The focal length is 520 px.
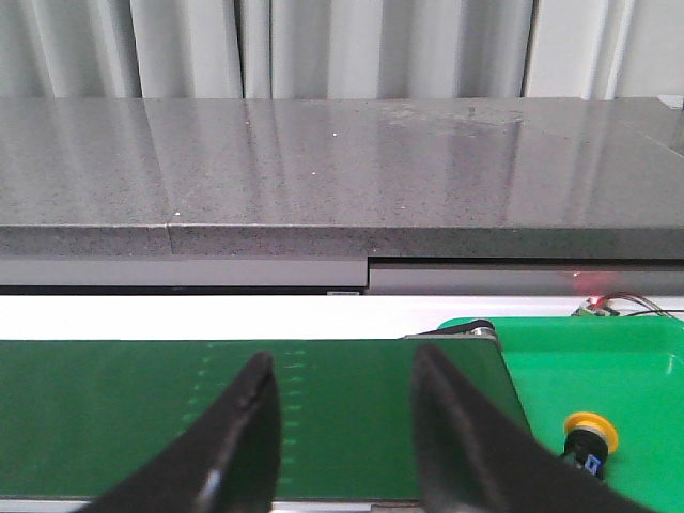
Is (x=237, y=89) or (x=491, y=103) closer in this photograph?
(x=491, y=103)

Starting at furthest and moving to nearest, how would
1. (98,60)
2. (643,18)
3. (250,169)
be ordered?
(98,60) → (643,18) → (250,169)

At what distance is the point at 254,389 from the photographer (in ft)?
0.305

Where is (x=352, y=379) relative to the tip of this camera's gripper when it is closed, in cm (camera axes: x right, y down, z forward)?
(0.7, 7.1, 28.5)

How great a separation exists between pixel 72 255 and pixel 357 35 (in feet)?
2.490

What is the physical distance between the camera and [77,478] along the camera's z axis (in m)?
0.329

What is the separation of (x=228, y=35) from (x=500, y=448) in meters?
1.154

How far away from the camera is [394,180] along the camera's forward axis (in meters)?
0.694

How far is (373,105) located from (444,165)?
1.177 feet

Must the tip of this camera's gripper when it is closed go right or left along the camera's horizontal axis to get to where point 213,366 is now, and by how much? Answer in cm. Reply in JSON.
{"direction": "left", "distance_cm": 10.2}

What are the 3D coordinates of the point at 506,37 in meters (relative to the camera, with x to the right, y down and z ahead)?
(0.346, -0.426, 1.096)

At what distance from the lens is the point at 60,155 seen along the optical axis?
2.556 feet

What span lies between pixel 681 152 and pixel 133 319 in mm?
802

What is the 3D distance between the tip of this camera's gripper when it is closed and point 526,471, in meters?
0.053

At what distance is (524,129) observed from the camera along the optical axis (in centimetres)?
90.3

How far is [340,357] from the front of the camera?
42.3 centimetres

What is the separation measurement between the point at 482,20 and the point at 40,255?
94.4 cm

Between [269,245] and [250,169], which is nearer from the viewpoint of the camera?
[269,245]

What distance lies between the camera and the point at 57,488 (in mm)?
322

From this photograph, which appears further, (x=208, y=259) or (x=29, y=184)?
(x=29, y=184)

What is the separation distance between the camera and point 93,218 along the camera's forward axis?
59.1 cm

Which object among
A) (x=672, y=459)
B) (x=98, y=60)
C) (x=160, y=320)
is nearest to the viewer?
(x=672, y=459)

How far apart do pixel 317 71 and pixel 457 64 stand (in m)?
0.303

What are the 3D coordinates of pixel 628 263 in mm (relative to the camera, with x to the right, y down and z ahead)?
(331, 22, 606)

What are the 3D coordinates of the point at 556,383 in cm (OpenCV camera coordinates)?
(20.2, 12.9, 49.2)

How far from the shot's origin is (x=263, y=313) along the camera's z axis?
1.946 ft

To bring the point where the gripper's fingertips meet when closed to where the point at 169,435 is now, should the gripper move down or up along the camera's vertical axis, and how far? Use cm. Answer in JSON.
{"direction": "down", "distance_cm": 9.7}
